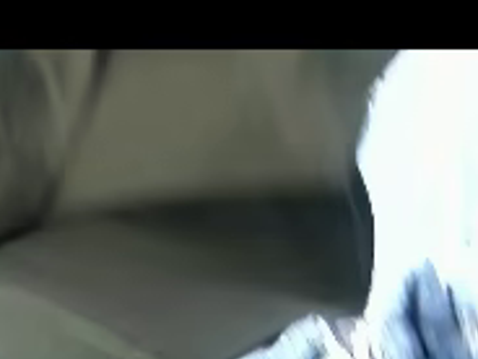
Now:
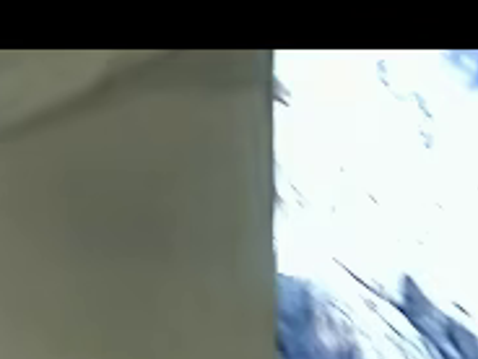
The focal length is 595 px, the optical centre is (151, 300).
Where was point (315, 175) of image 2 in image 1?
[449, 146]
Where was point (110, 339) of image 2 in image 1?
[238, 324]
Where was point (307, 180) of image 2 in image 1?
[441, 152]
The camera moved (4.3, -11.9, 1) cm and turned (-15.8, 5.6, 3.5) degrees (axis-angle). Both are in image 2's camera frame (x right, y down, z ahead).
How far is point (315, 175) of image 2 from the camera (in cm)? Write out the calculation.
Same point in image 1: (449, 146)
Lens distortion: small
Corrected for the turn = (449, 146) rotated by (15.8, -5.6, -3.5) degrees = (394, -54)
Shift in y = -54 − 175 = -229 px
Pixels from centre = -54 − 300 = -354 px
Depth = (focal length × move down − pixels from centre × move ahead) ÷ shift = (595 × (-11.9) − (-354) × 1) ÷ (-229) = (-7080.5 − (-354)) ÷ (-229) = -6726.5 ÷ (-229) = 29.4 cm
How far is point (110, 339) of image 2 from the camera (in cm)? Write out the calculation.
Same point in image 1: (238, 324)
Lens distortion: small
Corrected for the turn = (238, 324) rotated by (15.8, -5.6, -3.5) degrees = (177, 154)
Shift in y = 154 − 339 = -185 px
Pixels from centre = 154 − 300 = -146 px
Depth = (focal length × move down − pixels from centre × move ahead) ÷ shift = (595 × (-11.9) − (-146) × 1) ÷ (-185) = (-7080.5 − (-146)) ÷ (-185) = -6934.5 ÷ (-185) = 37.5 cm
